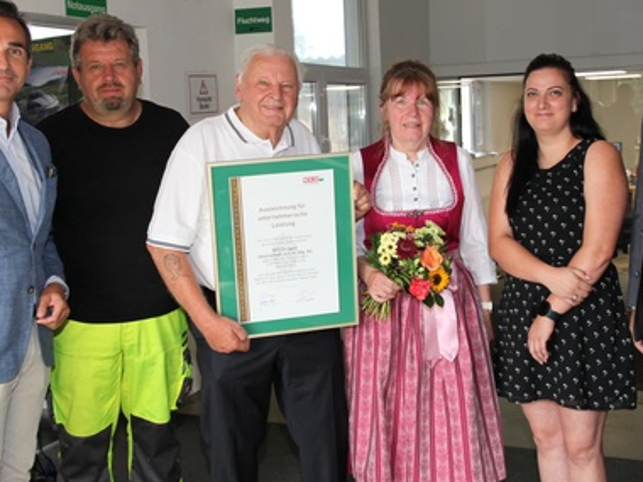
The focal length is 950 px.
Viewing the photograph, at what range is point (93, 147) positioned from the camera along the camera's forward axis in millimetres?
3024

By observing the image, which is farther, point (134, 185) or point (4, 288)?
point (134, 185)

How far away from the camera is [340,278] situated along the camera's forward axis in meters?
2.86

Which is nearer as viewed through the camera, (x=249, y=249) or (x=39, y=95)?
(x=249, y=249)

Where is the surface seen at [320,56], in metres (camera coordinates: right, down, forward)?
(-0.01, -1.36, 7.05)

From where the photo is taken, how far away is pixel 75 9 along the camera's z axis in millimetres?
4604

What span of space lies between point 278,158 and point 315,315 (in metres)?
0.48

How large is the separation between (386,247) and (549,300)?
1.64ft

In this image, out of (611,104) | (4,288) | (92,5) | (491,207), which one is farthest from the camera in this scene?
(611,104)

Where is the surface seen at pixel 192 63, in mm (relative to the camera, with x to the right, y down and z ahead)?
(-737, -1012, 5474)

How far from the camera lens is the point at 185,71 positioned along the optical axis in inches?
213

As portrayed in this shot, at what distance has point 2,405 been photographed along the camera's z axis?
252 centimetres

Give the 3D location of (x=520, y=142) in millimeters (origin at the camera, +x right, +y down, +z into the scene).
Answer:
(596, -294, 2857)

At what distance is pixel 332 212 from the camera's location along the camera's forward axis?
2.83 m

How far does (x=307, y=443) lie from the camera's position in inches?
118

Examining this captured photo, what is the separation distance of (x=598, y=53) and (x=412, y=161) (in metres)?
5.61

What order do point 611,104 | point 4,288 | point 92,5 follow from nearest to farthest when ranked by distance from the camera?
point 4,288, point 92,5, point 611,104

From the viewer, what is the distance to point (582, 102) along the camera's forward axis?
109 inches

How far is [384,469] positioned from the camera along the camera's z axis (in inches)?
116

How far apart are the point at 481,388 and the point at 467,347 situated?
161 millimetres

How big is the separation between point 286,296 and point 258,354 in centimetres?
21

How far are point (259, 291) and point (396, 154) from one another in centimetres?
60
